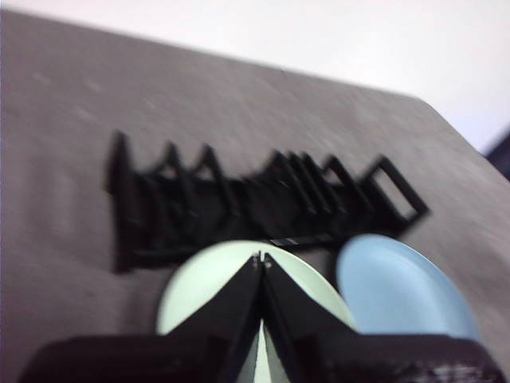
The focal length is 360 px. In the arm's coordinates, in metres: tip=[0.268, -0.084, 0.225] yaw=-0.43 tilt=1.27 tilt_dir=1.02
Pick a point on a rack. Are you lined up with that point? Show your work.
Rack: pixel (255, 200)
Going straight down, the gripper lands: below the picture
Gap right in the picture ≈ 0.066 m
Gap up in the picture ≈ 0.269 m
Picture right, in the arm's axes = (cos(yaw), sin(yaw)) = (cos(-0.43), sin(-0.43)) = (0.909, -0.417)
Picture up, in the arm's axes = (-sin(yaw), cos(yaw)) = (0.417, 0.909)
Move = gap right × picture right + gap up × picture up = 0.066 × (0.909, -0.417) + 0.269 × (0.417, 0.909) = (0.172, 0.217) m
Target = tip + move = (0.268, -0.084) + (0.172, 0.217) = (0.440, 0.133) m
Length of the move = √(0.172² + 0.217²) = 0.277 m
Lined up (within 0.02 m)? 0.277 ≥ 0.02, so no
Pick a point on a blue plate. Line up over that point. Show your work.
Blue plate: pixel (394, 288)
Going straight down, the gripper lands: below the picture
Gap right in the picture ≈ 0.268 m
Gap up in the picture ≈ 0.202 m
Picture right, in the arm's axes = (cos(yaw), sin(yaw)) = (cos(-0.43), sin(-0.43)) = (0.909, -0.417)
Picture up, in the arm's axes = (-sin(yaw), cos(yaw)) = (0.417, 0.909)
Move = gap right × picture right + gap up × picture up = 0.268 × (0.909, -0.417) + 0.202 × (0.417, 0.909) = (0.328, 0.072) m
Target = tip + move = (0.268, -0.084) + (0.328, 0.072) = (0.596, -0.012) m
Length of the move = √(0.328² + 0.072²) = 0.336 m
Lined up already (within 0.02 m)? 0.336 ≥ 0.02, so no
